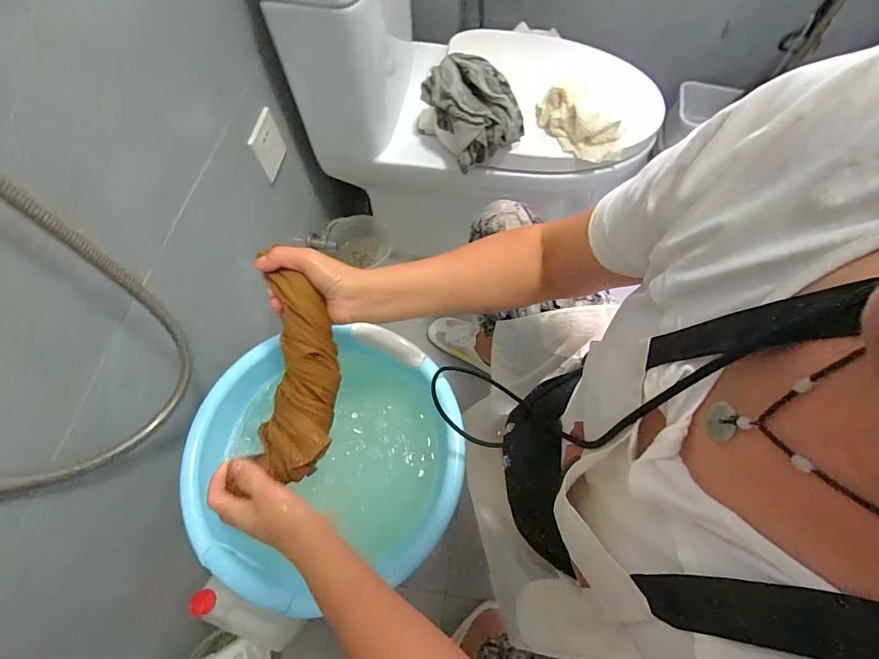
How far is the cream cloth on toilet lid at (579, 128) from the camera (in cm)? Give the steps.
Edges: (541, 98), (618, 155)
True size ≈ 17.9 cm
Apparent size = √((618 - 541)² + (155 - 98)²) = 96 px
Focal length ≈ 390 px
Depth = focal length · true size / apparent size = 390 · 17.9 / 96 = 72.7 cm
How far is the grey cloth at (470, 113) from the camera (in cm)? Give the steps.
Edges: (429, 70), (510, 148)
True size ≈ 21.5 cm
Apparent size = √((510 - 429)² + (148 - 70)²) = 112 px
Depth = focal length · true size / apparent size = 390 · 21.5 / 112 = 74.9 cm
